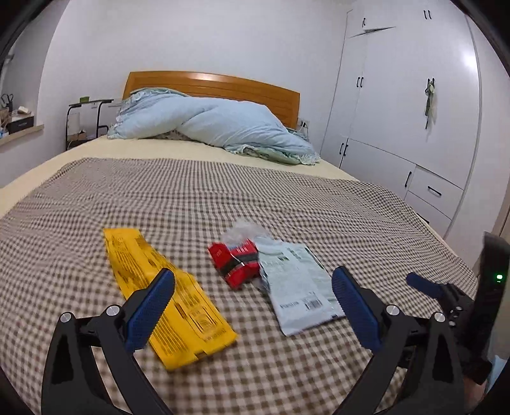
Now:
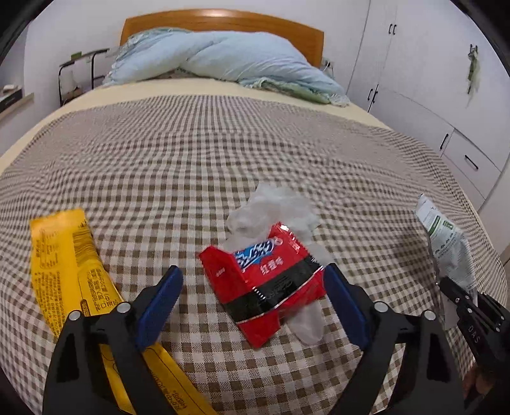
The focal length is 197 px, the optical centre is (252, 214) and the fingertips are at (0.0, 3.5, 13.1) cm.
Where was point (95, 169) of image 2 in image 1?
[130, 207]
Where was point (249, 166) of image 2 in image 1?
[232, 213]
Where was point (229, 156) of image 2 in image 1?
[219, 208]
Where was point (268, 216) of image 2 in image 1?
[242, 236]
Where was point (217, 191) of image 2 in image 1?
[213, 226]
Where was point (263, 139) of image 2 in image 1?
[241, 197]
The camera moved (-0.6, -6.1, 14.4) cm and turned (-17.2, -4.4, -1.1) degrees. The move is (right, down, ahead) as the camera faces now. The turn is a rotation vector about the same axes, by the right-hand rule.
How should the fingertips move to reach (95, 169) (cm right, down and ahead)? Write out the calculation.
Match in image 1: (130, 207)
Lens distortion: too large to triangulate
Estimated depth ≈ 18.9 cm
Right of the camera ≈ -20.4 cm
Down from the camera ≈ -5.8 cm
Offset = (right, down, depth) − fingertips = (-20.4, -5.8, 18.9) − (0.0, 3.5, 13.1) = (-20.4, -9.3, 5.8) cm
Between the fingers? no
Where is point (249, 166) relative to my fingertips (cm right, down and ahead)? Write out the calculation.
Match in image 1: (232, 213)
Lens distortion: too large to triangulate
Estimated depth ≈ 24.3 cm
Right of the camera ≈ -0.4 cm
Down from the camera ≈ -6.1 cm
Offset = (right, down, depth) − fingertips = (-0.4, -6.1, 24.3) − (0.0, 3.5, 13.1) = (-0.4, -9.6, 11.2) cm
Between the fingers? no
